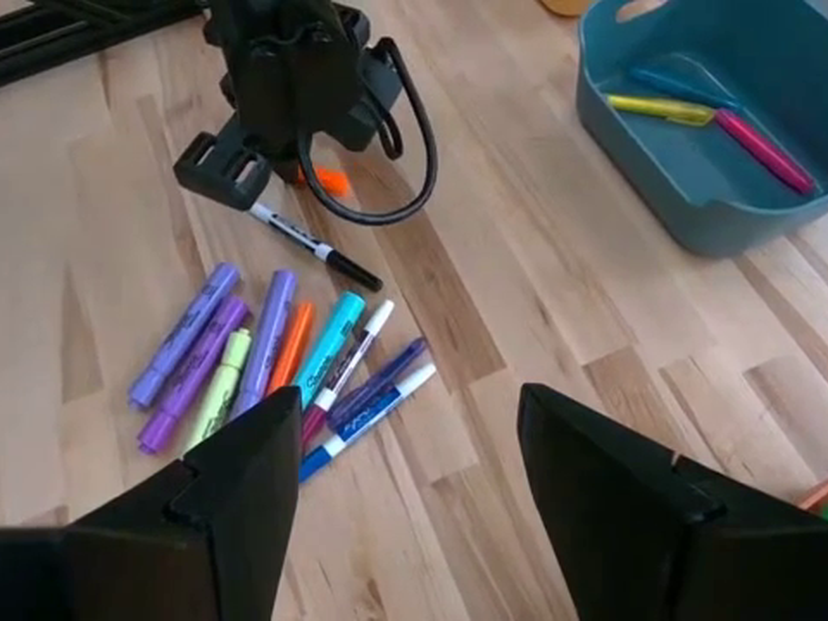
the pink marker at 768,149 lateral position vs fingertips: right 0.290 metres
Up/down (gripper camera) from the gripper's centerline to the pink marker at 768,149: up
